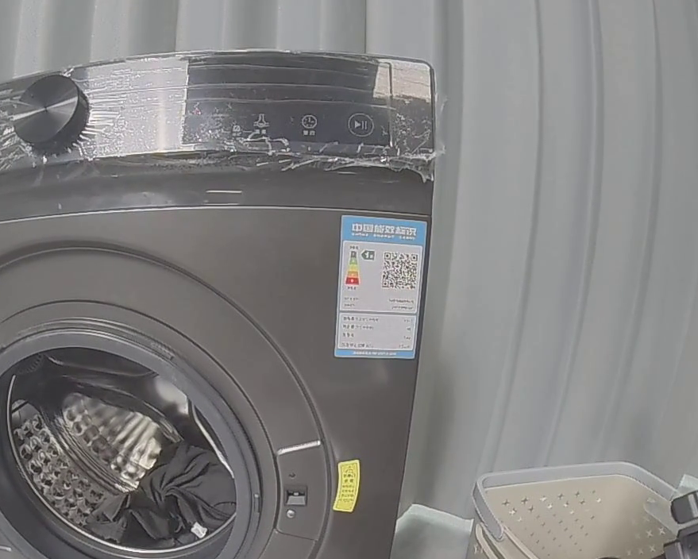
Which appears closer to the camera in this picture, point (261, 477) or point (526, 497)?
point (261, 477)

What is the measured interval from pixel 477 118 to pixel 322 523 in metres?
0.888

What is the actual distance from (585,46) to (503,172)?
1.241 feet

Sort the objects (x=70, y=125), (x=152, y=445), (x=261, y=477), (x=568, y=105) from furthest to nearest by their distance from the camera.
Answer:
(x=568, y=105) → (x=152, y=445) → (x=261, y=477) → (x=70, y=125)

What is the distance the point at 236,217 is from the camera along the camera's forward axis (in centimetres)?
30.2

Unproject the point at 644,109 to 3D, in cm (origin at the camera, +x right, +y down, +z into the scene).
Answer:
(70.5, -44.0, 88.7)

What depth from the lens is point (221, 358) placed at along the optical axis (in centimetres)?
32.1

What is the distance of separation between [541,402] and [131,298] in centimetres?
98.1

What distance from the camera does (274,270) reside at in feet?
1.015

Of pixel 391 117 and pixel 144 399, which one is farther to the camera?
pixel 144 399

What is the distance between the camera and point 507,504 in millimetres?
609

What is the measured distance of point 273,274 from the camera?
1.017 feet

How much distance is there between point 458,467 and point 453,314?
390mm

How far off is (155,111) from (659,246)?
1153 mm

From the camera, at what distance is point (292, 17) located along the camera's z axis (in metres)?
0.815

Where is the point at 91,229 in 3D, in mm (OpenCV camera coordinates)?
(-195, -47, 287)

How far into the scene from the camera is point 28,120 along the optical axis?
0.259 meters

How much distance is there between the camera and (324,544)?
337 millimetres

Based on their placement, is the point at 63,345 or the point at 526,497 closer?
the point at 63,345

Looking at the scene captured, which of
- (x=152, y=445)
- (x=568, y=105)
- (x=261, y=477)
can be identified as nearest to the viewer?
(x=261, y=477)

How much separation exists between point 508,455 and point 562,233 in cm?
57.5

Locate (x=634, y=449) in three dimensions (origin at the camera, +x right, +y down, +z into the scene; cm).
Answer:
(85.9, 44.7, 101.7)

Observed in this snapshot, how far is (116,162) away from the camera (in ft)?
0.919
